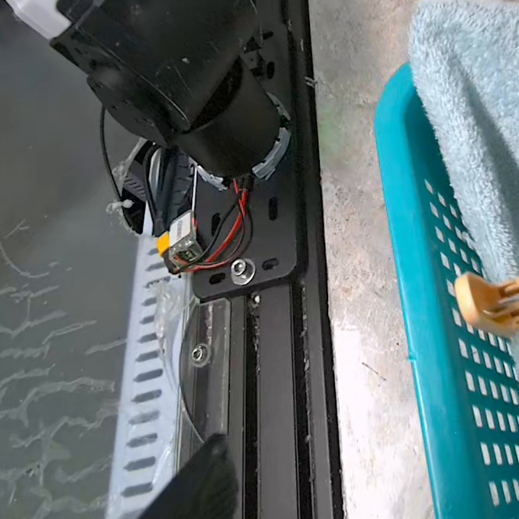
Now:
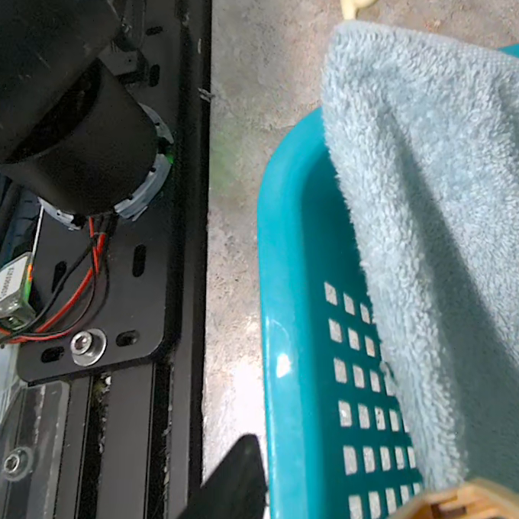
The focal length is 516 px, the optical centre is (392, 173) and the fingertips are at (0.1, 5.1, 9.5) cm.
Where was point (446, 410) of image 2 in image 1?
[506, 239]
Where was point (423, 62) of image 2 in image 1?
[478, 18]
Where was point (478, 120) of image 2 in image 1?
out of view
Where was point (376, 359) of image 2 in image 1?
[460, 221]
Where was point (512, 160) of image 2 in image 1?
out of view
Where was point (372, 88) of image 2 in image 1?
[443, 42]
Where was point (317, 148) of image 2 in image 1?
[409, 88]
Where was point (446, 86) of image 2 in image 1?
[495, 33]
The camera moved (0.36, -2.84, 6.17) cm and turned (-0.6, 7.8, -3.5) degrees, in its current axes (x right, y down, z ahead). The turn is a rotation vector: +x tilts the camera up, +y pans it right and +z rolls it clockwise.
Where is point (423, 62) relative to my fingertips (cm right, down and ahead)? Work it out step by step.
In image 1: (478, 18)
Lens distortion: small, but non-square pixels can throw off triangulation
Estimated depth ≈ 14.5 cm
Right of the camera ≈ 0.9 cm
Down from the camera ≈ -2.9 cm
From the fingertips = (right, down, depth) − fingertips = (0.9, -2.9, 14.5) − (0.1, 5.1, 9.5) = (0.8, -8.0, 5.0) cm
Between the fingers? no
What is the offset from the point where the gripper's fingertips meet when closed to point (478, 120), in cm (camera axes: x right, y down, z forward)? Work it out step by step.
In image 1: out of view, so can't triangulate
Estimated depth ≈ 15.1 cm
Right of the camera = (x − centre x) × depth ÷ focal length = (478 − 392) × 15.1 ÷ 516 = 2.5 cm
Down from the camera = (y − centre y) × depth ÷ focal length = (120 − 173) × 15.1 ÷ 516 = -1.6 cm
From the fingertips = (right, down, depth) − fingertips = (2.5, -1.6, 15.1) − (0.1, 5.1, 9.5) = (2.4, -6.7, 5.6) cm
Between the fingers? no
